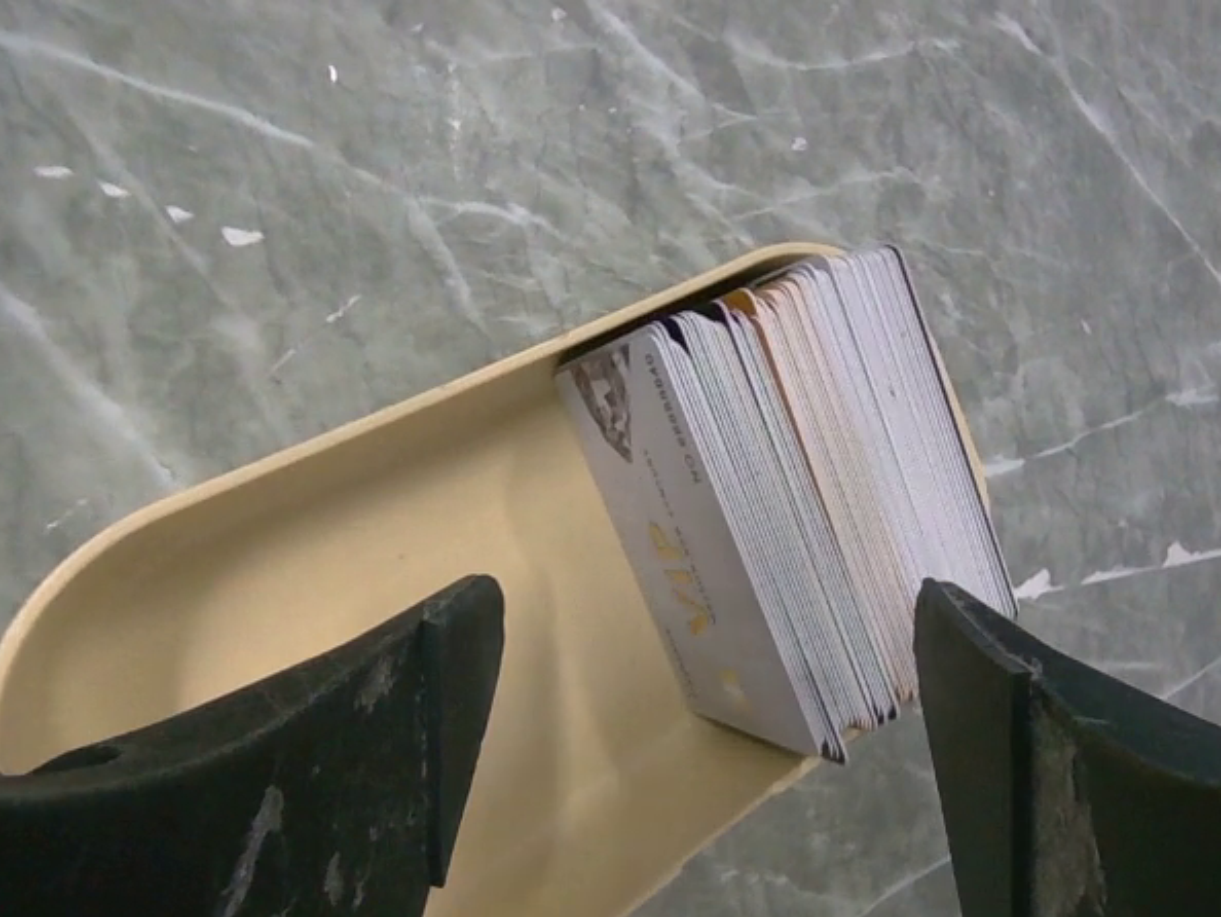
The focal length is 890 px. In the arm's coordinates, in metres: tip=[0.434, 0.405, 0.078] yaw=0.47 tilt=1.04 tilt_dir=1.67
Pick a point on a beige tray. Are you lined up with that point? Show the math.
Beige tray: at (442, 492)
Going straight down, the gripper lands at: (572, 585)
Error right in the image ≈ -0.029 m
Error up in the image ≈ 0.020 m
Image right, in the arm's axes = (cos(yaw), sin(yaw)) = (cos(0.47), sin(0.47)) = (0.892, 0.453)
Image up, in the arm's axes = (-sin(yaw), cos(yaw)) = (-0.453, 0.892)
Move = error right × image right + error up × image up = -0.029 × (0.892, 0.453) + 0.020 × (-0.453, 0.892) = (-0.035, 0.005) m
Goal = tip + move = (0.434, 0.405) + (-0.035, 0.005) = (0.399, 0.410) m
Distance to move = √((-0.035)² + 0.005²) = 0.035 m
Lined up (within 0.02 m)? 0.035 ≥ 0.02, so no
